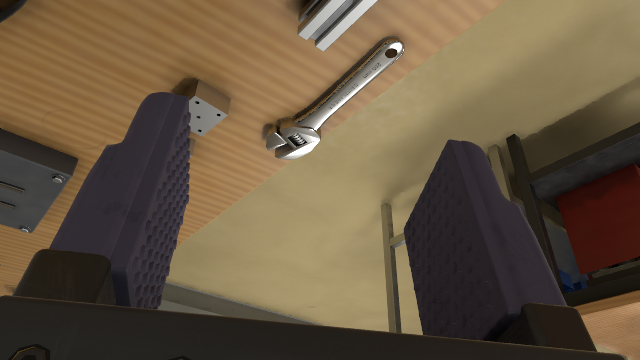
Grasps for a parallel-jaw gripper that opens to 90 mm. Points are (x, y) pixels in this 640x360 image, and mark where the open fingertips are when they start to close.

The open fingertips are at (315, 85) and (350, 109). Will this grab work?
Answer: Yes

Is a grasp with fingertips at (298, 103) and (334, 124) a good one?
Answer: Yes

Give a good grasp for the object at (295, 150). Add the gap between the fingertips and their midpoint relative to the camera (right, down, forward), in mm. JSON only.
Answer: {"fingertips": [[315, 91], [344, 111]], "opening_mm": 44, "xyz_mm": [11, -84, 497]}

